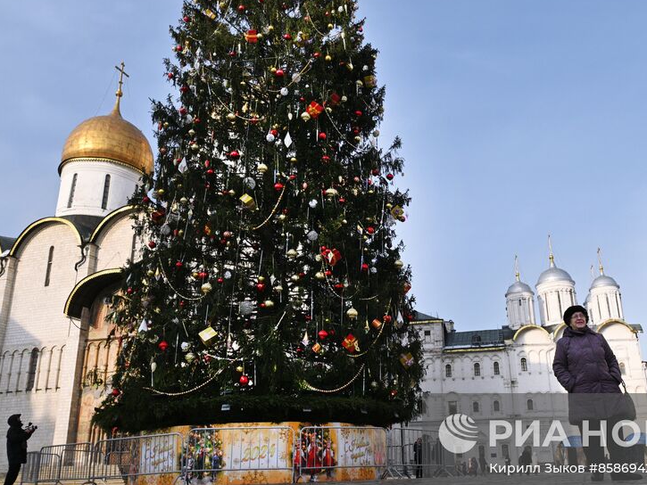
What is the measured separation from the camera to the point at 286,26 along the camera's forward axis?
1386 cm

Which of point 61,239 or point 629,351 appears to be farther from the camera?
point 629,351

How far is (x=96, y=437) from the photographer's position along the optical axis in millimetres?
26371

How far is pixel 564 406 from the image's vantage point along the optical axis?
48.9 meters

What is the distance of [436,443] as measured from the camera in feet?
55.7

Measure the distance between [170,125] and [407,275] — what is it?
18.8 feet

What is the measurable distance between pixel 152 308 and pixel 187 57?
5303 millimetres

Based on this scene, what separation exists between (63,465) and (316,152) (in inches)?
394

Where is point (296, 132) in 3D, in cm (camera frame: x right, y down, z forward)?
(-49, -217, 1311)

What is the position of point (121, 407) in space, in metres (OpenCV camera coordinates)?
(-3.38, 2.82, 12.17)

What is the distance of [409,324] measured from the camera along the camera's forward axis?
13.2 meters

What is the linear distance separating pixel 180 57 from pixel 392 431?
8.88 meters

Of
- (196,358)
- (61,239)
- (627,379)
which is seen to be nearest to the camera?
(196,358)

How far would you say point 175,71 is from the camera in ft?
46.4

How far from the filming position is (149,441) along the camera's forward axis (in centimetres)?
1197

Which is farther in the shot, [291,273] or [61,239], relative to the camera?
[61,239]

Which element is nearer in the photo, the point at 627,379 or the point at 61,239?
the point at 61,239

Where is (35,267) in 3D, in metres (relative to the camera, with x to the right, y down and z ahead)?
(-12.58, 1.05, 31.77)

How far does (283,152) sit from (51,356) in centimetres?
2048

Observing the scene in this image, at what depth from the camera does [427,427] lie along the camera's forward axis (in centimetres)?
5093

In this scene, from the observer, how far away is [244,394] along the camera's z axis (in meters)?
11.4

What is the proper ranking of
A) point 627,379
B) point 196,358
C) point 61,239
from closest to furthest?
point 196,358, point 61,239, point 627,379

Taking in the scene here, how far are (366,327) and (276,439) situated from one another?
236cm
